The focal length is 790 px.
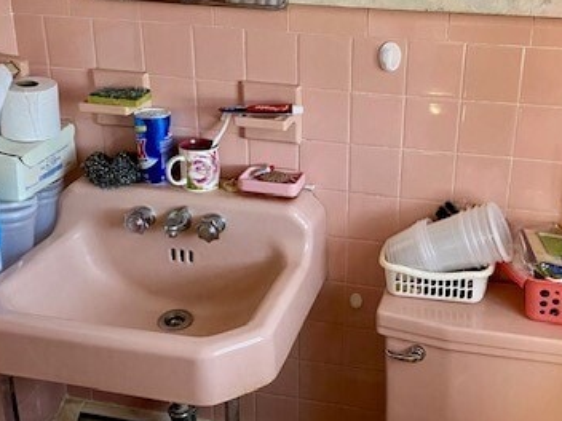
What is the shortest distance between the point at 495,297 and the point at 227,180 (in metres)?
0.58

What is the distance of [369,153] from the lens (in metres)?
1.53

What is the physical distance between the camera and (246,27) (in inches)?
59.4

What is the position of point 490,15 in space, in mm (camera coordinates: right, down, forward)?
(373, -348, 1367)

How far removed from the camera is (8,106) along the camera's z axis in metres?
1.57

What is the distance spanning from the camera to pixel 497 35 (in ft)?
4.52

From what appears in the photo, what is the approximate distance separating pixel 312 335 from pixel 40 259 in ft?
1.98

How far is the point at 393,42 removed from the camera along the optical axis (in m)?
1.43

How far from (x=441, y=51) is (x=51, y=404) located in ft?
4.12

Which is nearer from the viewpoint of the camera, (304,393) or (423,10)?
(423,10)

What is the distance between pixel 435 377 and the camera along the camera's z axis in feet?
4.77

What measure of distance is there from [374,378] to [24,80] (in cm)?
97

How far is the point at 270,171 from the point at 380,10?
0.39 m

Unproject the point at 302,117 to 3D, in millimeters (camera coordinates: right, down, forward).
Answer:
(43, -184, 1548)

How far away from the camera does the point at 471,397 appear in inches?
56.8

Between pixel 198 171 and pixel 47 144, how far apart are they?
309mm

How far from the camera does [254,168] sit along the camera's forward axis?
160 cm

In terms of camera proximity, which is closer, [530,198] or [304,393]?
[530,198]

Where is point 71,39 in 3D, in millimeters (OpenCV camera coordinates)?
(-420, -346, 1621)

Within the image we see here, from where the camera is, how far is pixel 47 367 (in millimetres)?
1287
